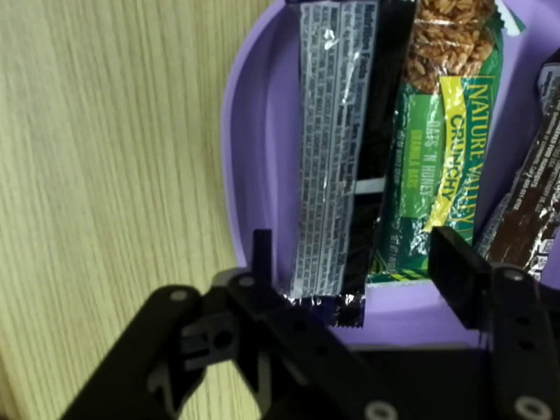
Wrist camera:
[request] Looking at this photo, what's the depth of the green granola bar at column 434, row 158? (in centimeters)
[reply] Around 17.6 centimeters.
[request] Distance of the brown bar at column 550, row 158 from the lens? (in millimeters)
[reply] Approximately 182 millimeters.
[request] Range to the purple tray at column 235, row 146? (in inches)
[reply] About 6.5 inches from the camera.
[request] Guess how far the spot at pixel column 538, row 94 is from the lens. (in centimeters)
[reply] 18.7 centimeters, roughly.
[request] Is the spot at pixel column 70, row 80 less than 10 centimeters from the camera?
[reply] no
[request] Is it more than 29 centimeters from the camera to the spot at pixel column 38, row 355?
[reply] no
